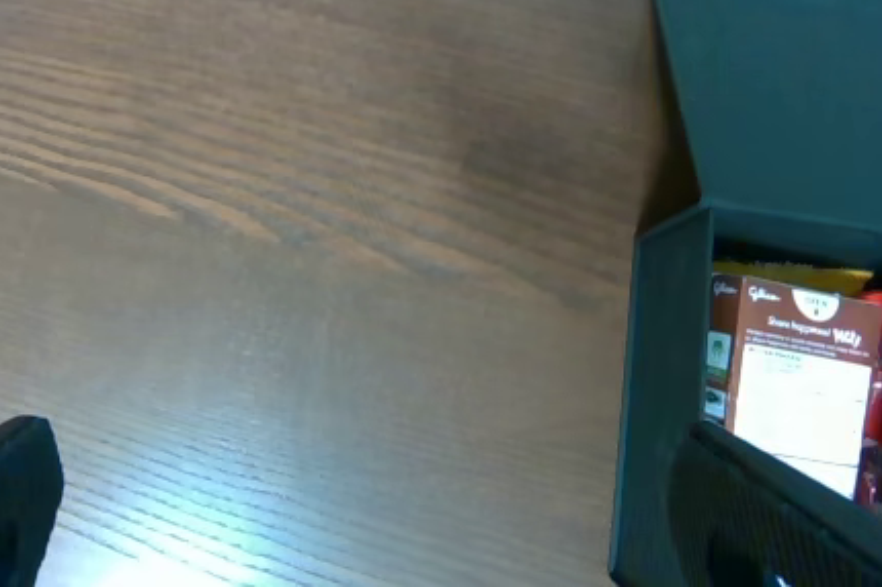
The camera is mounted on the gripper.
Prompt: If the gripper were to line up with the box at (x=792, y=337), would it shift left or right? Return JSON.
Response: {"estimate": "right"}

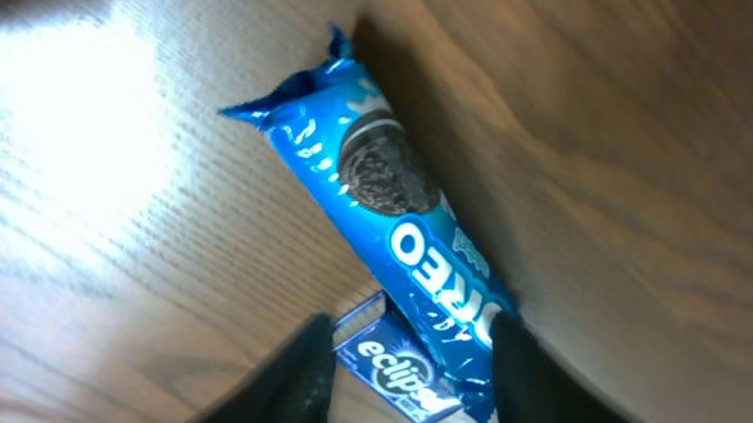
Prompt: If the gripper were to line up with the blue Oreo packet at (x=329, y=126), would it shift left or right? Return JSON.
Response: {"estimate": "left"}

